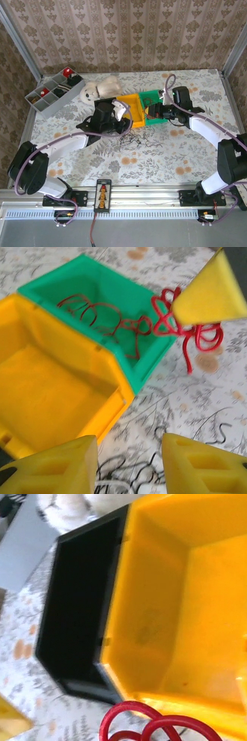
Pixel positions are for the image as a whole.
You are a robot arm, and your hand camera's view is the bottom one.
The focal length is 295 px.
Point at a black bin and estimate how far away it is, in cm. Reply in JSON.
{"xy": [80, 615], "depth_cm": 35.3}
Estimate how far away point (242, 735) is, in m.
0.187
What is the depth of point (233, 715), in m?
0.183
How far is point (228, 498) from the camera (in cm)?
20.3
